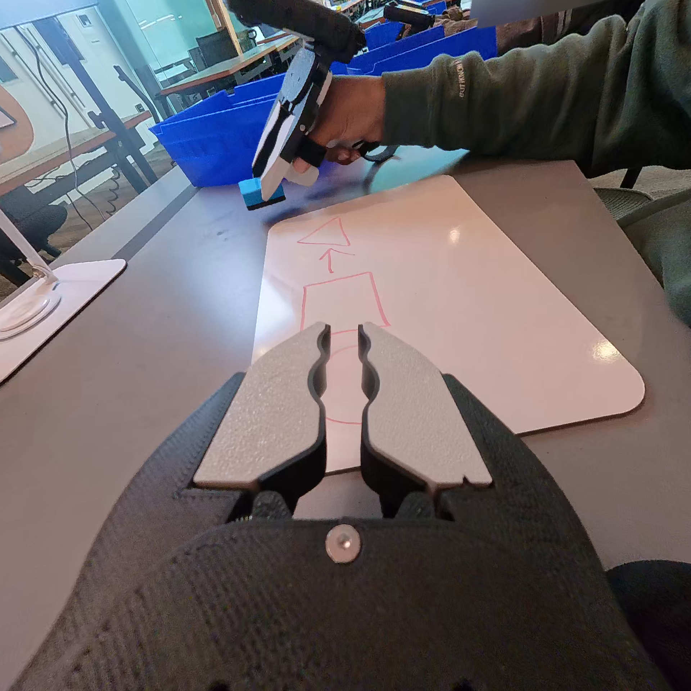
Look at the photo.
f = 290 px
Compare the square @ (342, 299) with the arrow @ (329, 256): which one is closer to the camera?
the square
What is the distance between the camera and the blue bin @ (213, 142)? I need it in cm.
46.3cm
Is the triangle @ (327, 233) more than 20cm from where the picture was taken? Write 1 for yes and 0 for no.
1
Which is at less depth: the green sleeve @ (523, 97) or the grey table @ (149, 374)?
the grey table
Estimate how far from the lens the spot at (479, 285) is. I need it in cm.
22.4cm
